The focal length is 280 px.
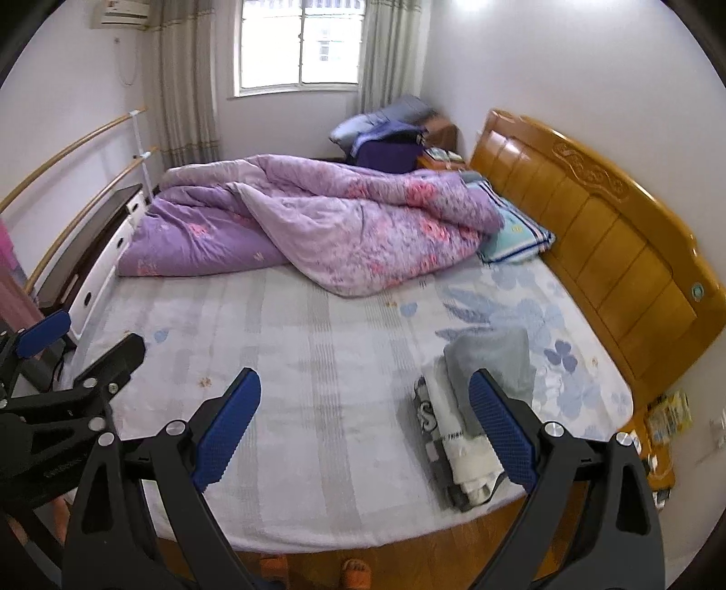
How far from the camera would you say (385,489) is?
0.53 meters

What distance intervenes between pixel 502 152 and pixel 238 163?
5.081 feet

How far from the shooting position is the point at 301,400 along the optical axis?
67.5 cm

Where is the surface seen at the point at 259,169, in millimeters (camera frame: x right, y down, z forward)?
(-565, -682, 1342)

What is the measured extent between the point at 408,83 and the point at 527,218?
7.768ft

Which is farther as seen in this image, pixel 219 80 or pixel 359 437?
pixel 219 80

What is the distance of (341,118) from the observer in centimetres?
271.6

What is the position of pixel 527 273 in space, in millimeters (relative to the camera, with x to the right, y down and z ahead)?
(747, -90, 1109)

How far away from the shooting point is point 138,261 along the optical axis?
0.85m

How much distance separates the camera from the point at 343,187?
3.810 ft

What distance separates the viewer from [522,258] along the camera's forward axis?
1.15 meters

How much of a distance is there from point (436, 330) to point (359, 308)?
26.3 centimetres

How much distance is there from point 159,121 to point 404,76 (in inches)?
110.54

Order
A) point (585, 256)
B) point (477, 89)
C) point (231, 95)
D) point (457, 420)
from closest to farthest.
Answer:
point (457, 420) < point (585, 256) < point (477, 89) < point (231, 95)

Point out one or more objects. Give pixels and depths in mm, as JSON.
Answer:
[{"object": "grey folded garment", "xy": [492, 358], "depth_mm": 539}]

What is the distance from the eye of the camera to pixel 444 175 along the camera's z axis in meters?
1.06

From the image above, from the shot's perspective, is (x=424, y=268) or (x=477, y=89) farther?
(x=477, y=89)

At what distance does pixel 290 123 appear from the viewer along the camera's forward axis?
2.63 metres
